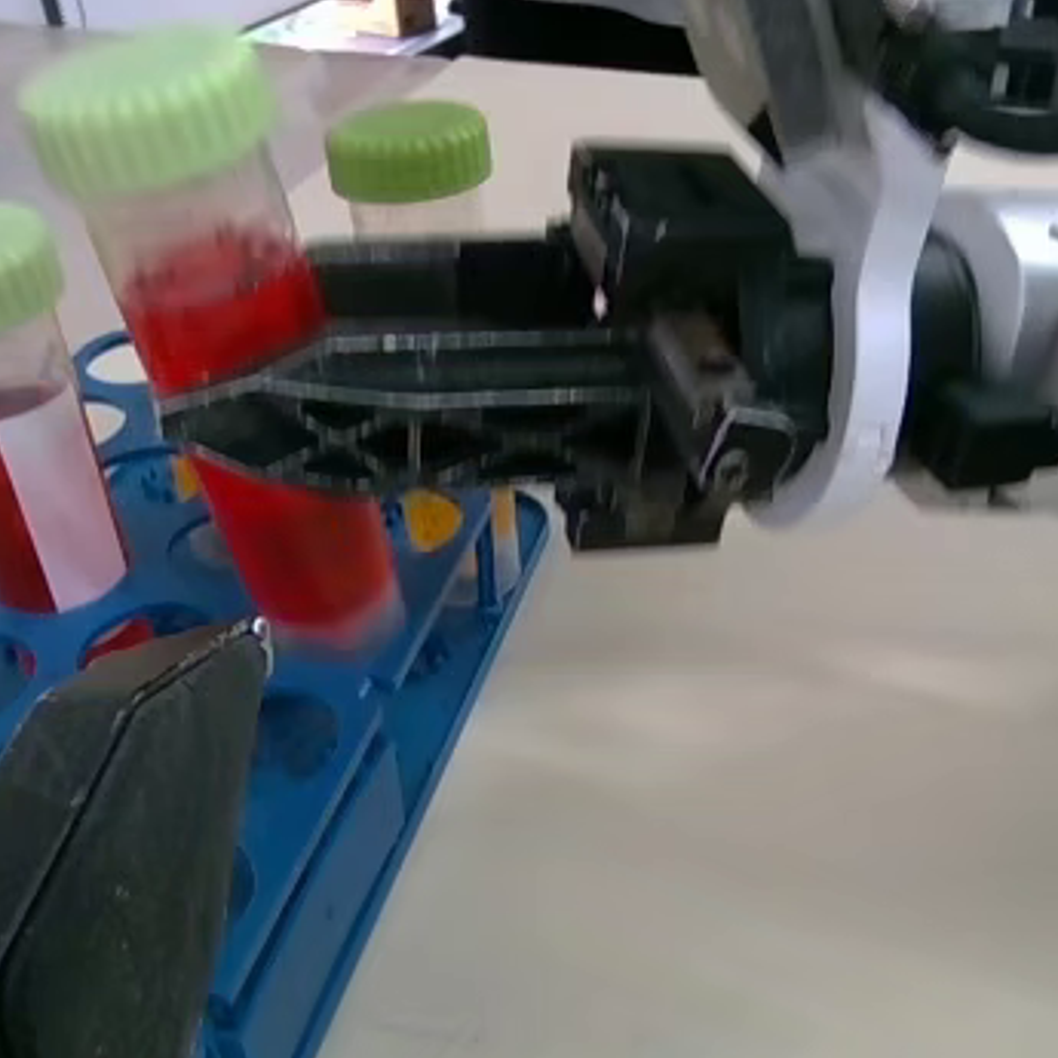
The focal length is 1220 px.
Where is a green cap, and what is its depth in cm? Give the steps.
Position in the image: (142, 111)
Edge pixels: (33, 143), (267, 80)
Span in the image = sqrt((267 - 33)**2 + (143 - 80)**2) = 242 px
True span ~ 3.4 cm
Depth = focal length * true span / span in the image = 1220 * 3.4 / 242 = 17.1 cm
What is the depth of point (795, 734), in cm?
27.8
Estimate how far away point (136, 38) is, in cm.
18.8
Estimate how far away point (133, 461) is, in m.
0.284
